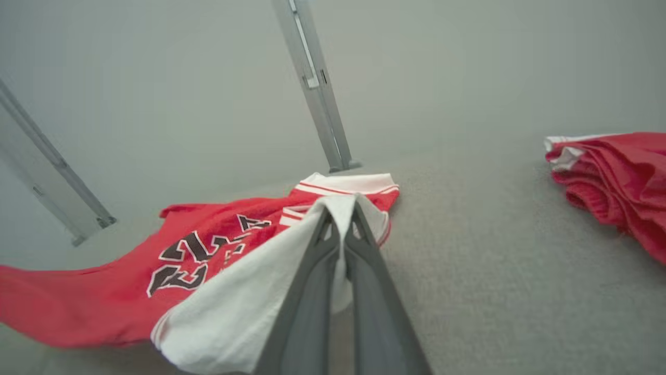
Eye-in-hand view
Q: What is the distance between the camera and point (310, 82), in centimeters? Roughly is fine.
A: 62 cm
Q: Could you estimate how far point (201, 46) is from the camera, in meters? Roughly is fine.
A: 0.60 m
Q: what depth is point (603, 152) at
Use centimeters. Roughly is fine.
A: 20 cm
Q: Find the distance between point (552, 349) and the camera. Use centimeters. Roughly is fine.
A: 15 cm
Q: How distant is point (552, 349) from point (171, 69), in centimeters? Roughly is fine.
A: 84 cm
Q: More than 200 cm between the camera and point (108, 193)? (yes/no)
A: no
